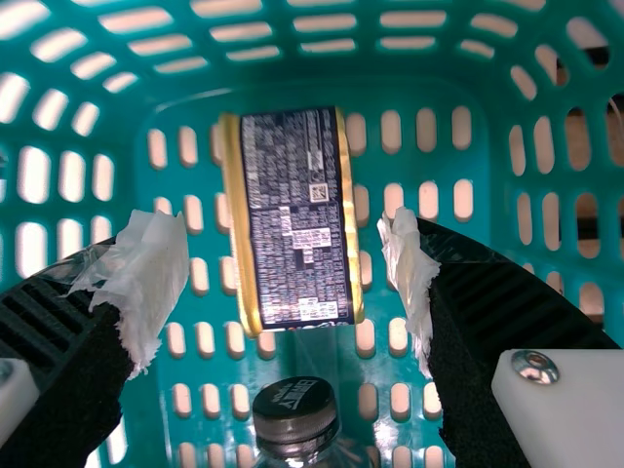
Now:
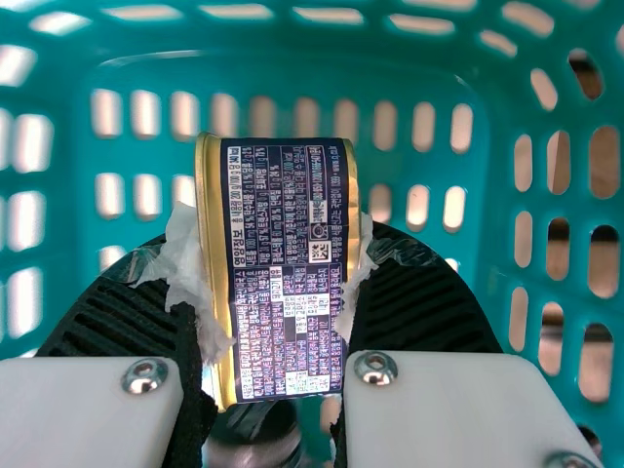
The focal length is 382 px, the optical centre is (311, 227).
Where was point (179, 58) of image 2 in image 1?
[211, 97]
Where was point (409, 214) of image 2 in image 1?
[421, 209]
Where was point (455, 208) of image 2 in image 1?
[464, 199]
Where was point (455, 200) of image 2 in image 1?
[463, 192]
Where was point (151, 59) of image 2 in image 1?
[189, 101]
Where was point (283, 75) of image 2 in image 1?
[297, 100]
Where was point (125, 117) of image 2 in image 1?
[171, 151]
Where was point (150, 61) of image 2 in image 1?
[188, 103]
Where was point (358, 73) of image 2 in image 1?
[361, 90]
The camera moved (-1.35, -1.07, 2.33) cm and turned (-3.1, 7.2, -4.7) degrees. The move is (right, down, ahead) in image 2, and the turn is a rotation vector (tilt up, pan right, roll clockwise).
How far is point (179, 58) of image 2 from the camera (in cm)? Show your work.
Match in image 1: (211, 97)
Lens distortion: small
Without the rotation = (211, 97) rotated by (3.1, -7.2, 4.7) degrees = (168, 57)
Parallax in x = 168 − 179 = -11 px
Pixels from centre = 168 − 311 = -143 px
Depth = (focal length × move right − pixels from centre × move ahead) ÷ parallax = (382 × (-1.35) − (-143) × 2.33) ÷ (-11) = (-515.7 − (-333.19)) ÷ (-11) = -182.51 ÷ (-11) = 16.6 cm
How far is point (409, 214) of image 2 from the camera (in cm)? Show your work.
Match in image 1: (421, 209)
Lens distortion: small
Without the rotation = (421, 209) rotated by (3.1, -7.2, 4.7) degrees = (373, 196)
Parallax in x = 373 − 409 = -36 px
Pixels from centre = 373 − 311 = 62 px
Depth = (focal length × move right − pixels from centre × move ahead) ÷ parallax = (382 × (-1.35) − 62 × 2.33) ÷ (-36) = (-515.7 − 144.46) ÷ (-36) = -660.16 ÷ (-36) = 18.3 cm
